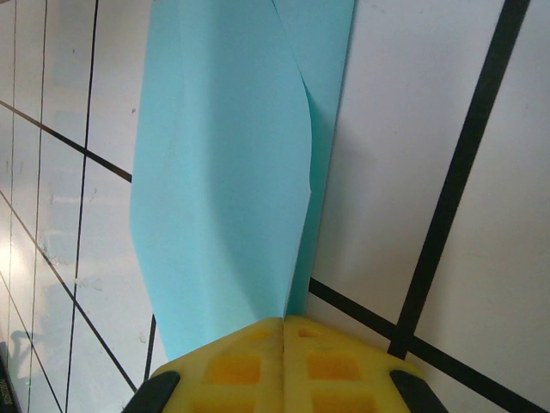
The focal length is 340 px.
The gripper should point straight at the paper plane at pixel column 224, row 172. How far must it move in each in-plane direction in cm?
left: 1.7 / up: 3.6
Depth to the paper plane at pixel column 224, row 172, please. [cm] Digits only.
10.3
